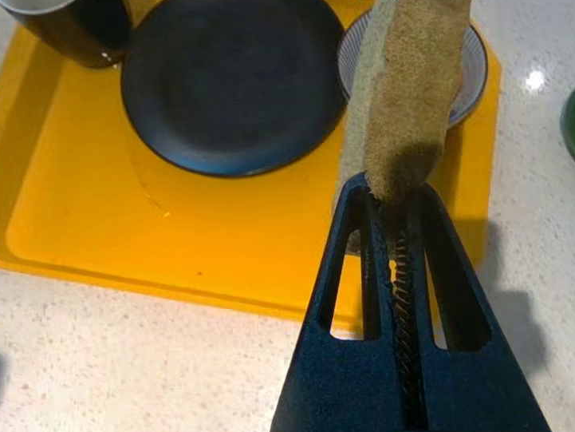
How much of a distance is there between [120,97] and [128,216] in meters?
0.116

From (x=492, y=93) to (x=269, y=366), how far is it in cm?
29.0

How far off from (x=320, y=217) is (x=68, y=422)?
259 mm

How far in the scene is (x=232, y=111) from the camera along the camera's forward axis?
1.520 feet

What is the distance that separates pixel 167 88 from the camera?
1.561 feet

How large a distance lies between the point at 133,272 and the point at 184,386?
104 mm

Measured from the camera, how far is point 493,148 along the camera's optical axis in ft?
1.324

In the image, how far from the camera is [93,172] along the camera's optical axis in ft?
1.565

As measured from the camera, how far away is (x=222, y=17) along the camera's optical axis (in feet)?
1.596

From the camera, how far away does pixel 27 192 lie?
0.480 meters

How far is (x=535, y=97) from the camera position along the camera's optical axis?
0.442 m

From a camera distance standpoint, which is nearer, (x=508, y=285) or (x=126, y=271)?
(x=508, y=285)

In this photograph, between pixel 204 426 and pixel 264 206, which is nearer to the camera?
pixel 204 426

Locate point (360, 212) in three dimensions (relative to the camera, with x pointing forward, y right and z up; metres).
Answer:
(0.123, 0.018, 0.001)

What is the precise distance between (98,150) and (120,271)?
0.115 meters

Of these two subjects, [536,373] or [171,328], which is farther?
[171,328]

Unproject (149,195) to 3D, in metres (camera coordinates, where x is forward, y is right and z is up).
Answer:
(0.464, -0.120, 0.018)

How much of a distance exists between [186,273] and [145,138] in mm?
124

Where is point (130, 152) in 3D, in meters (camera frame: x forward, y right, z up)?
(0.477, -0.140, 0.057)

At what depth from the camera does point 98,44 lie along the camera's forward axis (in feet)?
1.525

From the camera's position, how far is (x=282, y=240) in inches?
17.18
